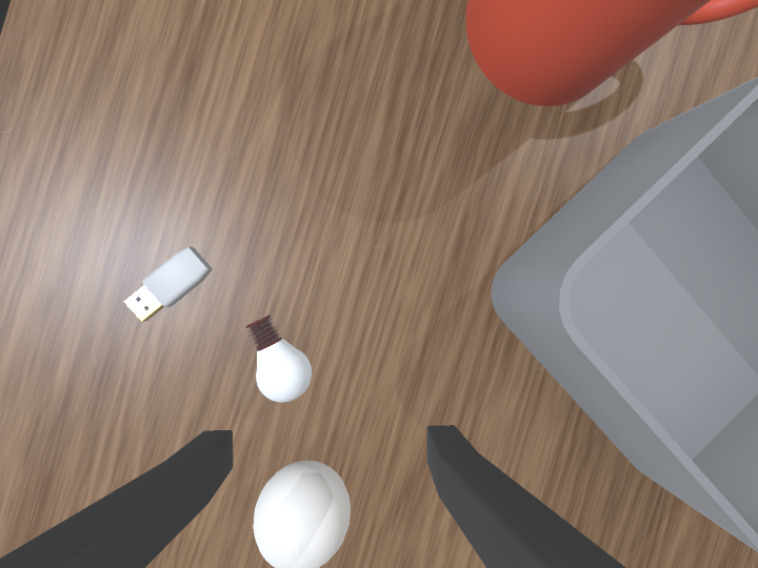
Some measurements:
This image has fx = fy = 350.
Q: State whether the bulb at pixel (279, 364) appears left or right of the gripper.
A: left
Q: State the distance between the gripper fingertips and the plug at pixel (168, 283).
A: approx. 106 mm
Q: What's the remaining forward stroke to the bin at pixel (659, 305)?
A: approx. 71 mm
